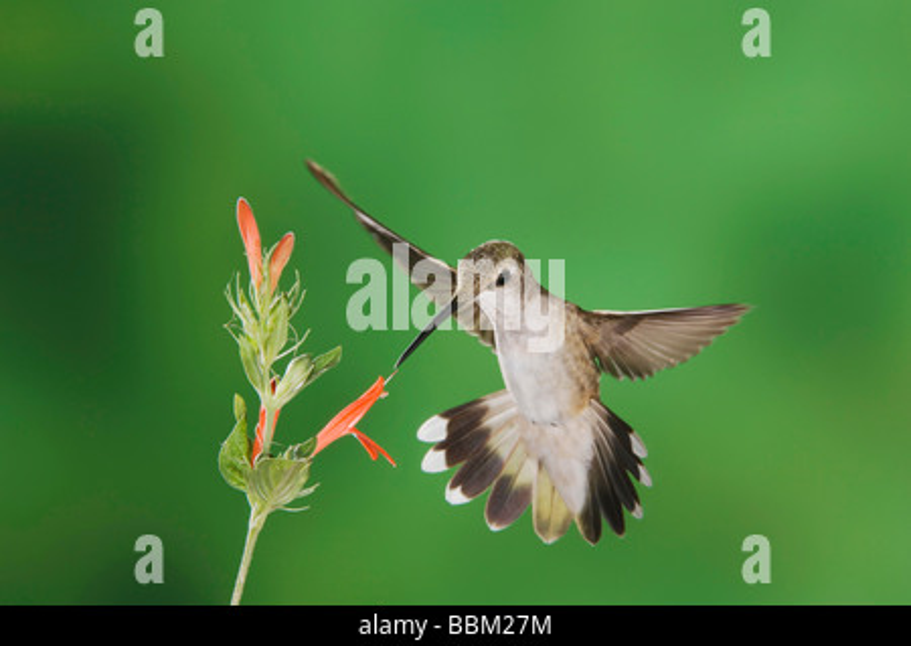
[request] Set the gripper width for the hummingbird at (541,387): how wide is it? Give it in cm. Just the number.
[reply] 10.1
